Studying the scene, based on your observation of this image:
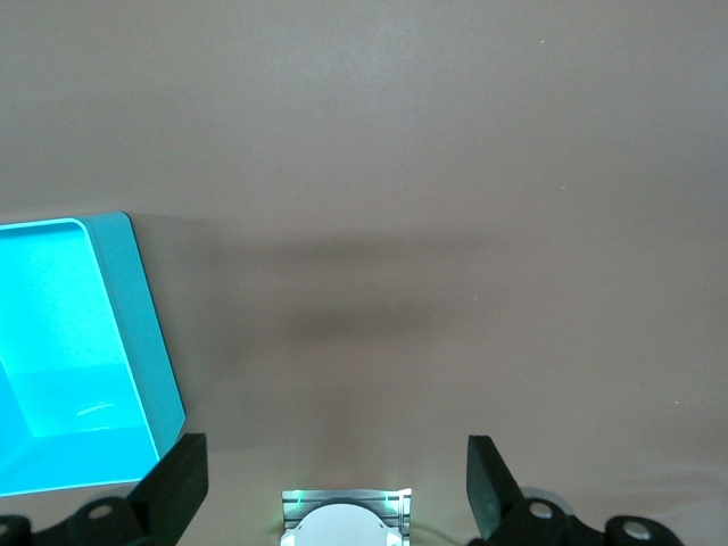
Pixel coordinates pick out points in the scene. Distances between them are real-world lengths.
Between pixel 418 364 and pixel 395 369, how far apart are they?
0.104 ft

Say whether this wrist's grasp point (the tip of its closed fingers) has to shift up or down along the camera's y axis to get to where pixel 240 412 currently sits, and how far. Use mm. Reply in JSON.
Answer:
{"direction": "down", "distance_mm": 128}

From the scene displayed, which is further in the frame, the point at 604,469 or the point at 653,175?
the point at 604,469

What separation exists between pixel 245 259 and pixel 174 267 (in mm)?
91

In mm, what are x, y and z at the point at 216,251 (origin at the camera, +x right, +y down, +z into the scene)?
(-188, -32, 550)

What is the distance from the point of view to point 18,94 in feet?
1.610

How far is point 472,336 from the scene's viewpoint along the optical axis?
59.2 cm

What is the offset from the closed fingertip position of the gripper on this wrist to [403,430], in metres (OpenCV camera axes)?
(0.062, 0.159, 0.473)

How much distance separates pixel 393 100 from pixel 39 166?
42.2cm

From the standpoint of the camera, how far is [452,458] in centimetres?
65.5

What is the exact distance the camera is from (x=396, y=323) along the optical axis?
58.5 cm

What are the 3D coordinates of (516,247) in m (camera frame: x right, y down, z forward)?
(0.188, -0.038, 0.555)

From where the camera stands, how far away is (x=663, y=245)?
55.7 centimetres

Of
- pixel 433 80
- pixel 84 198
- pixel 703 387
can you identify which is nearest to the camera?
pixel 433 80

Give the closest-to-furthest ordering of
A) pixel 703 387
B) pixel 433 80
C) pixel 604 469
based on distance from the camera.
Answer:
pixel 433 80 < pixel 703 387 < pixel 604 469

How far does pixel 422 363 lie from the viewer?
604 millimetres

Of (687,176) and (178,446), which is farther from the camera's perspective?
(687,176)

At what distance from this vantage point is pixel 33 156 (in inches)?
20.13

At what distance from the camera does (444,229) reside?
546 mm

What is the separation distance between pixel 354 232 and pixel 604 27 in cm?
35.9

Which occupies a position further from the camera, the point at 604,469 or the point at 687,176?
the point at 604,469

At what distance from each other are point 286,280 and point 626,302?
0.448 metres

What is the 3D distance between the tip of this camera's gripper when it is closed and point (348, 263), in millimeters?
402

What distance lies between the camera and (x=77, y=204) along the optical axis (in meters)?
0.529

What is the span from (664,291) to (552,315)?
15.0cm

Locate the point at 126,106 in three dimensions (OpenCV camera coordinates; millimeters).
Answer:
(-273, -195, 496)

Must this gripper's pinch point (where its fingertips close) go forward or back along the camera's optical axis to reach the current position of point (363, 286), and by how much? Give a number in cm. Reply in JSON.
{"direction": "forward", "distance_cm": 40.3}
